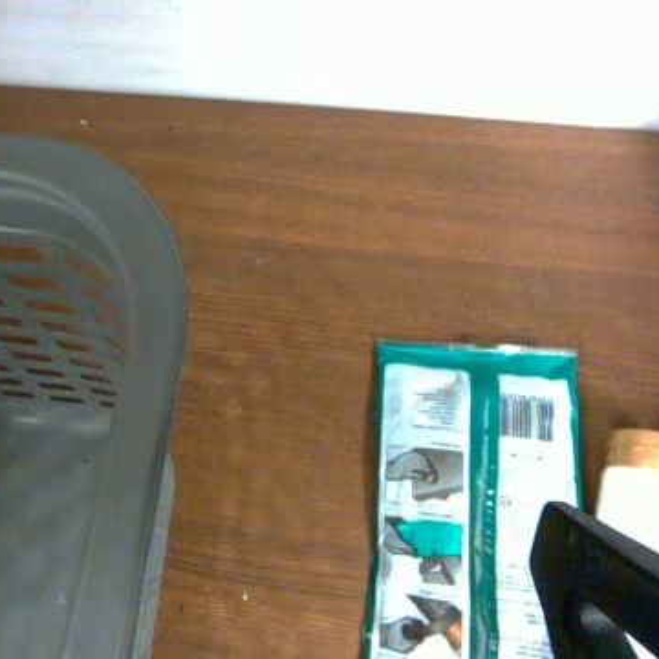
Gripper's trailing side when heading for the barcode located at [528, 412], camera view: left or right?
Left.

A gripper heading camera-right to come level with the barcode halts here. Which error is this, overshot or stopped short?
Stopped short.

